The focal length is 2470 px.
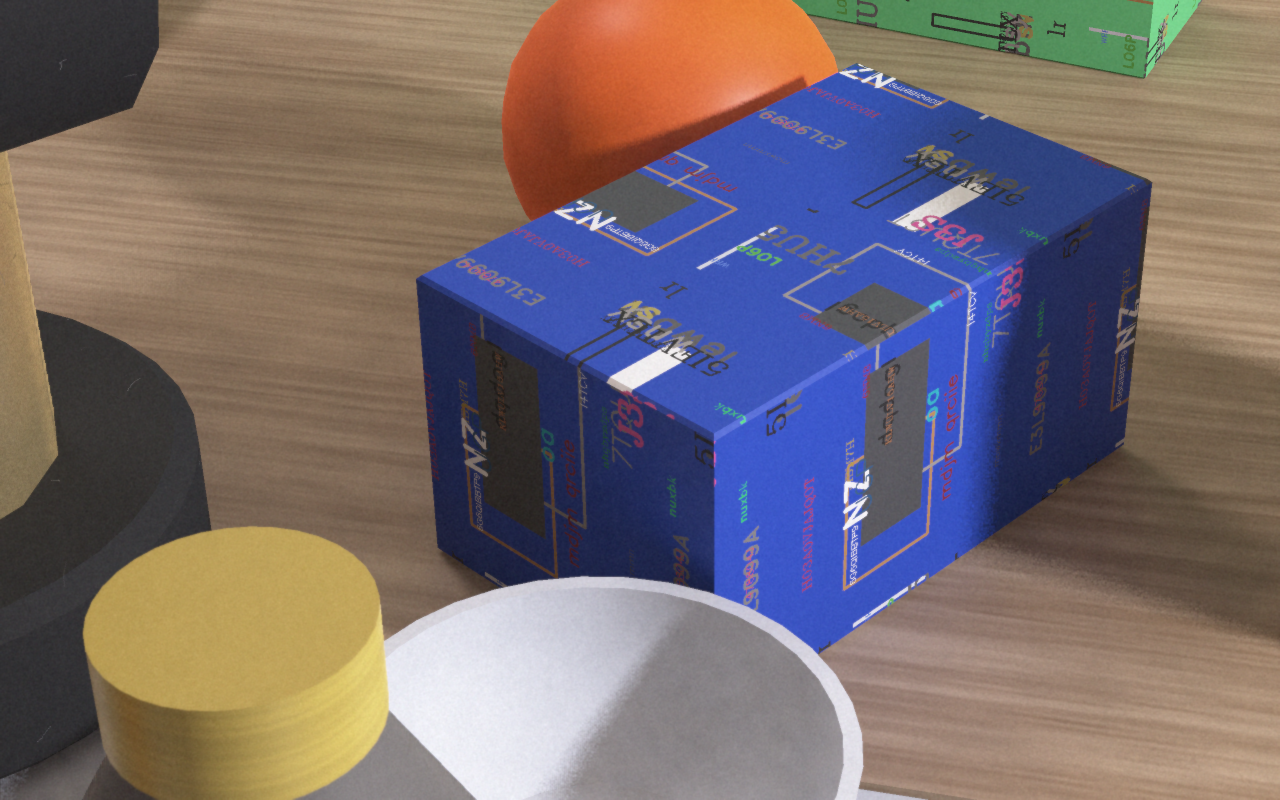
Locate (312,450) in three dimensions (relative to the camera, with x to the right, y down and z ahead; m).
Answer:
(-0.068, 0.010, 0.512)

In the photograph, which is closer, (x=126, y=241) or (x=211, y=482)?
(x=211, y=482)

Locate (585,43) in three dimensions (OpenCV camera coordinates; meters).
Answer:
(-0.012, -0.075, 0.524)

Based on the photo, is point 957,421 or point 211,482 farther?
point 211,482

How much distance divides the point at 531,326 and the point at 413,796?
17.9 cm

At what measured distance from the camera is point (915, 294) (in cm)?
43.9

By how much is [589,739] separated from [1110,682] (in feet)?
0.317

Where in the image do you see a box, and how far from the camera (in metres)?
(788, 356), 0.423 metres

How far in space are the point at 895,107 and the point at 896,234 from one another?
5.2 cm

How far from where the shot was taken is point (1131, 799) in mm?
421

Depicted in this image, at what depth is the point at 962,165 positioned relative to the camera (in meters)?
0.479

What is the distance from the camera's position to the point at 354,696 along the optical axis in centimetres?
24.8

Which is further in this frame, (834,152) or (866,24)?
(866,24)

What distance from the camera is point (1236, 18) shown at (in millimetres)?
677

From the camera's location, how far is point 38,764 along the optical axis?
43.6 centimetres

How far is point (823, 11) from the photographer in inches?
26.79

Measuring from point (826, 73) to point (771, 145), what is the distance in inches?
2.18

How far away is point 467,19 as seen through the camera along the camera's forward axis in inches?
27.01
